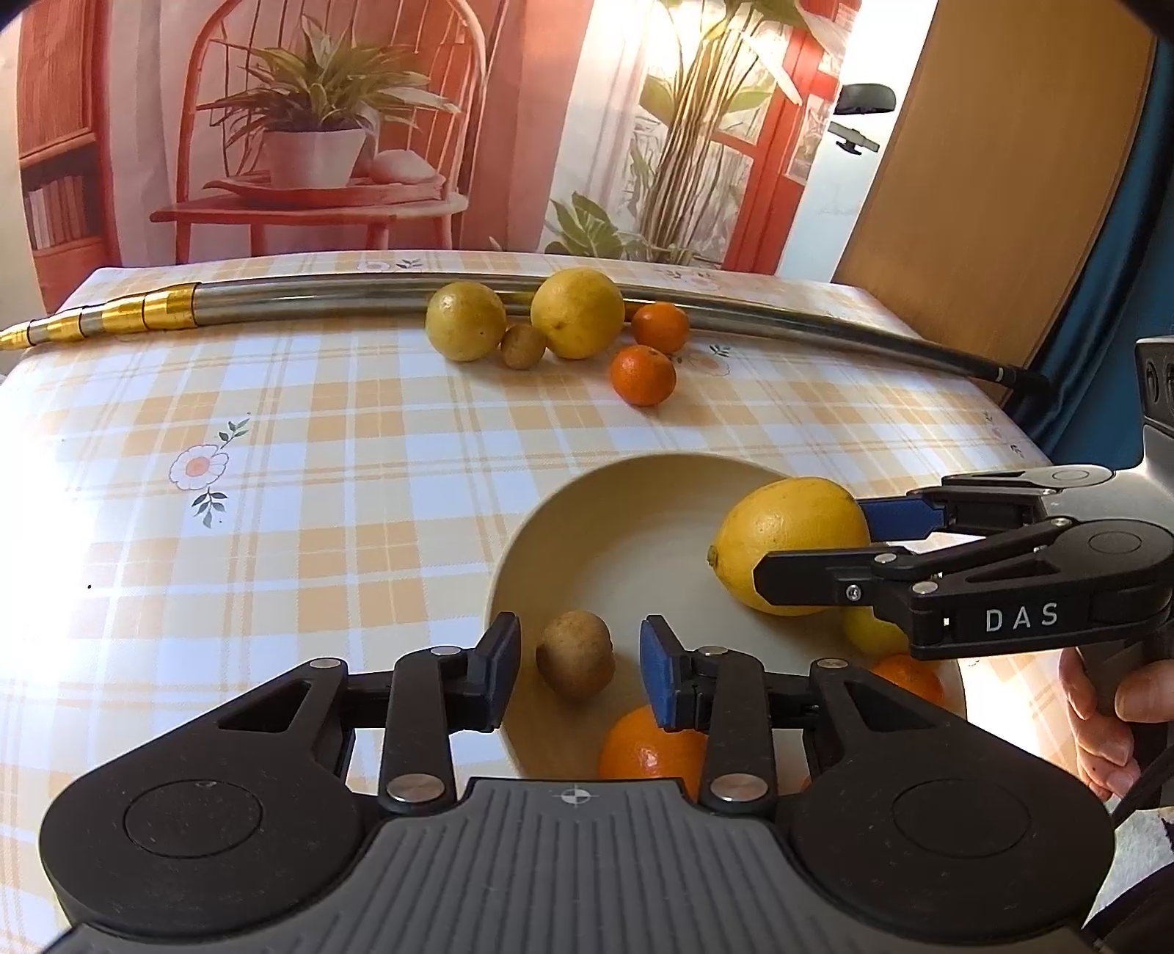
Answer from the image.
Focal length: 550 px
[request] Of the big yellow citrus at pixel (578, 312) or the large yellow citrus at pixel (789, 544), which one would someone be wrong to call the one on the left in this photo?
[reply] the large yellow citrus
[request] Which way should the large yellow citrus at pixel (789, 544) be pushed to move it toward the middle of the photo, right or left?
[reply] left
